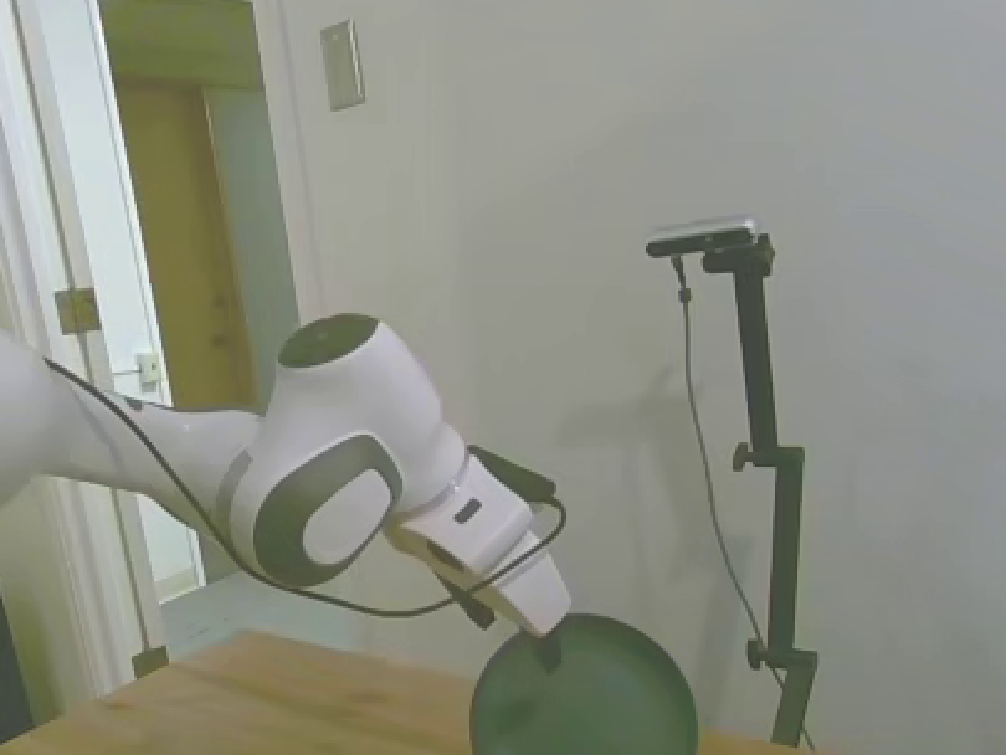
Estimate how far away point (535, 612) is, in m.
0.684
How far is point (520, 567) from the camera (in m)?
0.671
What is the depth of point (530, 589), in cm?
67.6
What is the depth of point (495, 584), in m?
0.667
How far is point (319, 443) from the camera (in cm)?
60.8
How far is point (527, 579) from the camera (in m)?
0.673
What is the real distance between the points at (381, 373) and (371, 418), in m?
0.029
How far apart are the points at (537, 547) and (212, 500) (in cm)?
22.4
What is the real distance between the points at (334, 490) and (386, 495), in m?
0.043
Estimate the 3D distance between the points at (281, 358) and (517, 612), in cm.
23.7
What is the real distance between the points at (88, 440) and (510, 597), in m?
0.299
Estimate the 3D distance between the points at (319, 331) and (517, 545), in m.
0.199
